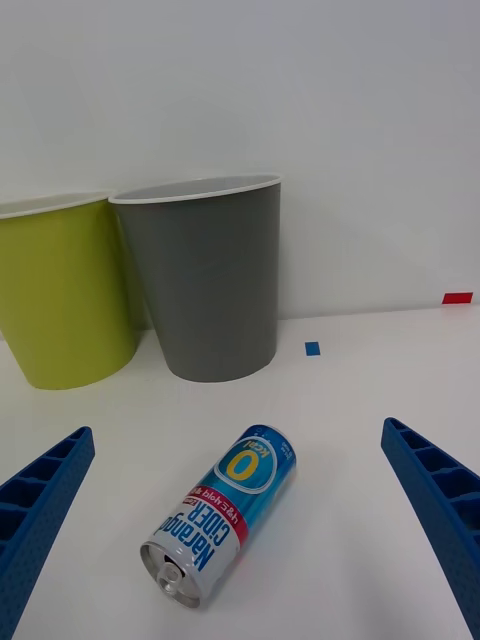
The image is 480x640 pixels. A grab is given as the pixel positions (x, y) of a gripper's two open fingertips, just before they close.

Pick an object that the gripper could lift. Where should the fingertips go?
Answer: [[179, 494], [276, 549]]

